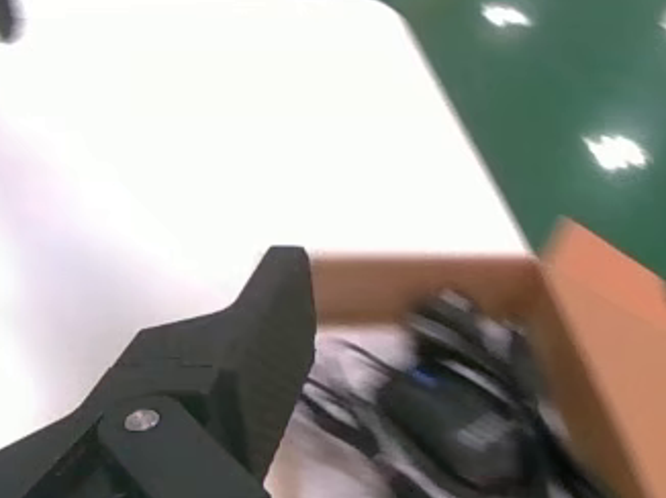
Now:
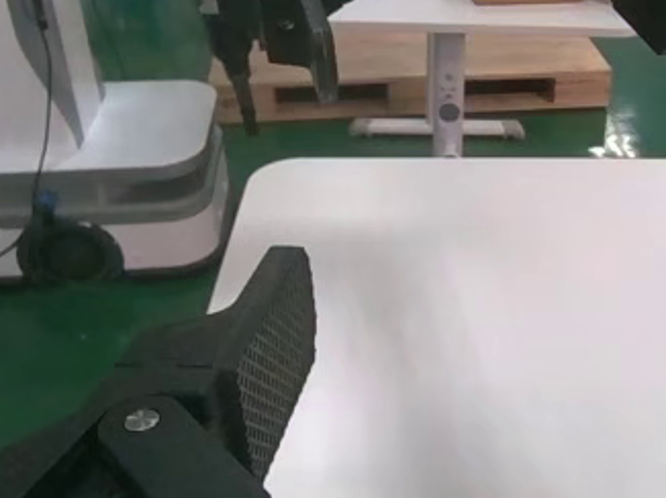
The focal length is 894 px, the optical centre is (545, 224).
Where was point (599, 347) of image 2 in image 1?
[125, 174]
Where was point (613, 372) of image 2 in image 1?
[137, 199]
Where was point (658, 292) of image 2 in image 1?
[209, 120]
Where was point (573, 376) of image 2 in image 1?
[86, 203]
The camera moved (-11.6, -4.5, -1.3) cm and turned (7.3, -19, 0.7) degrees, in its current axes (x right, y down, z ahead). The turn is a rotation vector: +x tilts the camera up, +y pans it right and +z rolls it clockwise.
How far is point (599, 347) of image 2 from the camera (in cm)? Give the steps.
Match in image 1: (125, 174)
Lens distortion: small
Corrected for the turn = (125, 174) rotated by (-7.3, 19, -0.7) degrees = (449, 291)
Shift in x = 449 - 599 = -150 px
Pixels from centre = 449 - 545 = -96 px
Depth = (focal length × move right - pixels from centre × move ahead) / shift = (894 × (-11.6) - (-96) × (-1.3)) / (-150) = (-10370.4 - 124.8) / (-150) = -10495.2 / (-150) = 70.0 cm
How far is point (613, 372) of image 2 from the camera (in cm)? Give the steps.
Match in image 1: (137, 199)
Lens distortion: small
Corrected for the turn = (137, 199) rotated by (-7.3, 19, -0.7) degrees = (458, 314)
Shift in x = 458 - 613 = -155 px
Pixels from centre = 458 - 545 = -87 px
Depth = (focal length × move right - pixels from centre × move ahead) / shift = (894 × (-11.6) - (-87) × (-1.3)) / (-155) = (-10370.4 - 113.1) / (-155) = -10483.5 / (-155) = 67.6 cm
